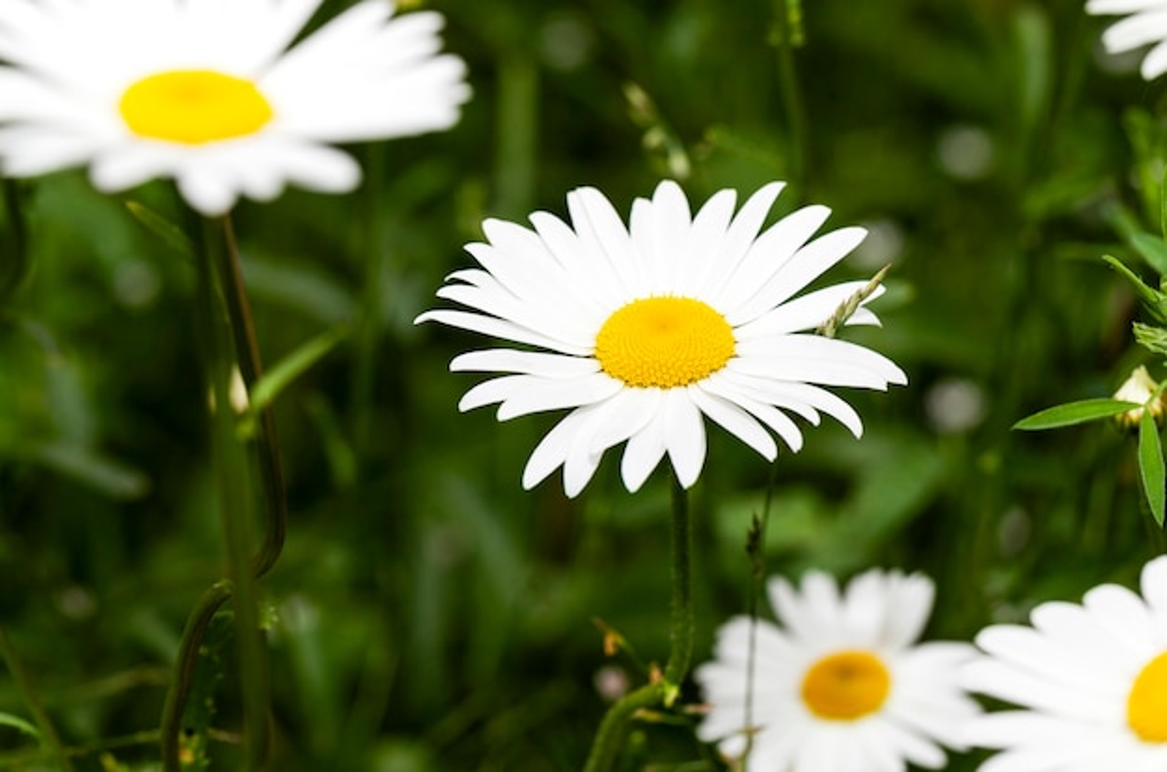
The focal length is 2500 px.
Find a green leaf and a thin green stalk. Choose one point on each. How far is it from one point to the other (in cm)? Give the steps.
Green leaf: at (1074, 414), depth: about 29.4 cm
Thin green stalk: at (267, 418), depth: about 29.0 cm
Gap across the image: about 9.4 cm
Depth gap = 29.4 - 29.0 = 0.4 cm
Straight-line distance = sqrt(gap across the image^2 + depth gap^2) = sqrt(9.4^2 + 0.4^2) = 9.4 cm
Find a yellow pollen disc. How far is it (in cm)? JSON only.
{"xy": [194, 107], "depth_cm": 26.3}
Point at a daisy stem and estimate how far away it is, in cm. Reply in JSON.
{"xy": [233, 487], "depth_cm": 26.6}
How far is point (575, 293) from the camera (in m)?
0.300
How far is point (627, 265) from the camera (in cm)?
30.5
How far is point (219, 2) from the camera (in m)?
0.293
